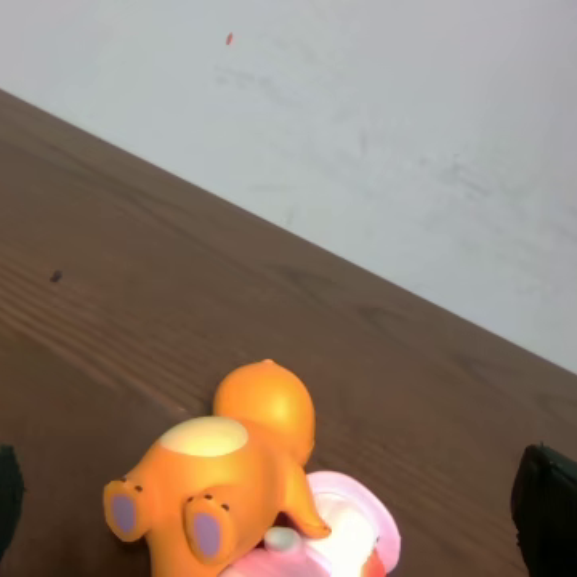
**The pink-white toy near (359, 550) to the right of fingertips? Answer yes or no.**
yes

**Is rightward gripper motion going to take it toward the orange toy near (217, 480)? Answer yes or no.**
no

